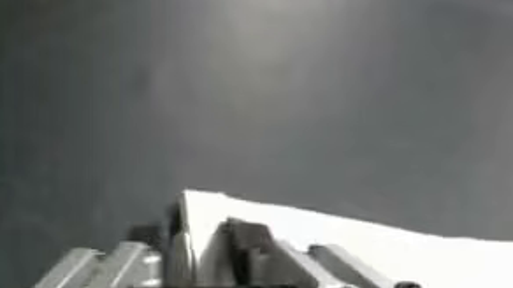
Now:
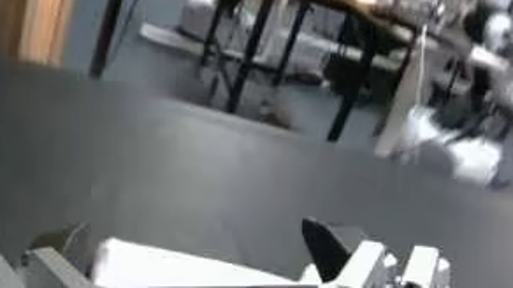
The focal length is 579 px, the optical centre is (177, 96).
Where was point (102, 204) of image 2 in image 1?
[297, 82]
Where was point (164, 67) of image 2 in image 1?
out of view
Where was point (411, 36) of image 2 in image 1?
out of view
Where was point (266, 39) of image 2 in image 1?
out of view
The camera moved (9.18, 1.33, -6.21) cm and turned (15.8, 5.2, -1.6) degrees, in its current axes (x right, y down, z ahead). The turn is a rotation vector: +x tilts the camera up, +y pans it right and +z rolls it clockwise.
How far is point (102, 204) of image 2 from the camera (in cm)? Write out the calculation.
Same point in image 1: (297, 82)
Lens distortion: small
With the camera's turn undone = (297, 82) rotated by (-15.8, -5.2, 1.6) degrees = (244, 247)
Disparity in x = 244 − 102 = 142 px
Pixels from centre = 244 − 177 = 67 px
Depth = (focal length × move right − pixels from centre × move ahead) ÷ disparity = (579 × 9.18 − 67 × (-6.21)) ÷ 142 = (5315.22 − (-416.07)) ÷ 142 = 5731.29 ÷ 142 = 40.4 cm
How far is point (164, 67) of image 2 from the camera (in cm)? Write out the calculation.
Same point in image 1: out of view, so can't triangulate
Depth by eye ≈ 330.1 cm
